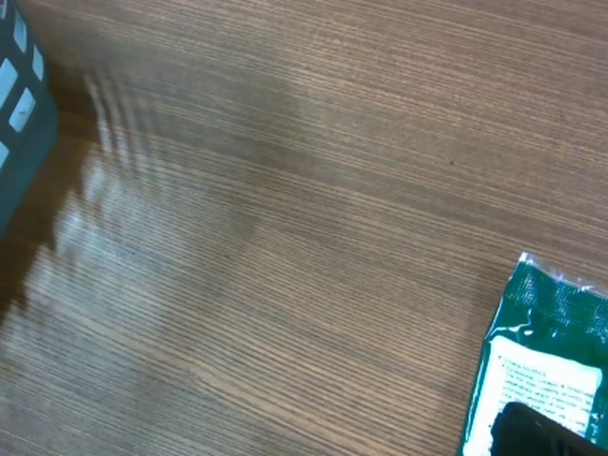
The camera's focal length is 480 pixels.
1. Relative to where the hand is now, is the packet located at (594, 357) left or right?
right
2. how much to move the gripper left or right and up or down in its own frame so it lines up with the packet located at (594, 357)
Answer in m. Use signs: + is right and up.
0.17, -0.07
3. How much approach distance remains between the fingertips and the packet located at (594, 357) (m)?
0.12
